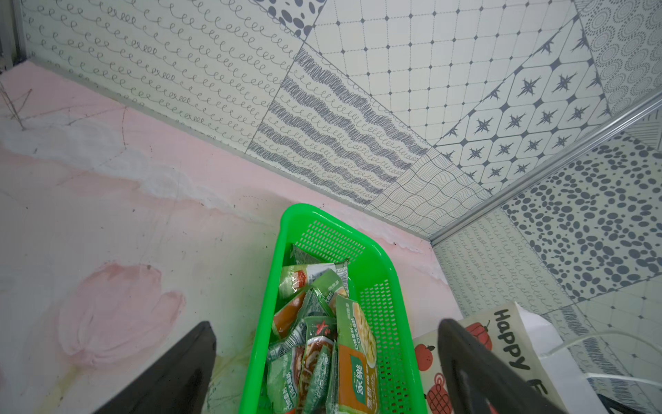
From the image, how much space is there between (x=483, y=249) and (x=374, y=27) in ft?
2.520

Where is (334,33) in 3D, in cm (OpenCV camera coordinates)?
(1.5, -28.6, 42.2)

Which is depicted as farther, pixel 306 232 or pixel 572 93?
pixel 572 93

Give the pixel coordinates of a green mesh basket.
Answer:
[273,287]

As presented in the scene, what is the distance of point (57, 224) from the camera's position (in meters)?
0.276

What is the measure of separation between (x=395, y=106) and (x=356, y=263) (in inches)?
13.56

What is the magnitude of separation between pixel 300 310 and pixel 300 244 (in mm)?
148

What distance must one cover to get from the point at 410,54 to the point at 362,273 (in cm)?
43.1

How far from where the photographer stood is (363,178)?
2.243ft

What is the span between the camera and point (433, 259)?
2.768ft

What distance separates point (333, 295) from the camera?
369 millimetres

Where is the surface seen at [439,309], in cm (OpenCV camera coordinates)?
(33.0, 29.7, 68.0)

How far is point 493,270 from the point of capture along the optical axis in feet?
2.557

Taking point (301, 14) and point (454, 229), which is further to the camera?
point (454, 229)

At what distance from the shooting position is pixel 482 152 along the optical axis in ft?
2.201

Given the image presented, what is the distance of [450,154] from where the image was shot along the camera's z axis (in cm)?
66.0

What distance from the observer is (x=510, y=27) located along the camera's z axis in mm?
449

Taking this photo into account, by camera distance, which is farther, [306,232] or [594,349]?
[594,349]
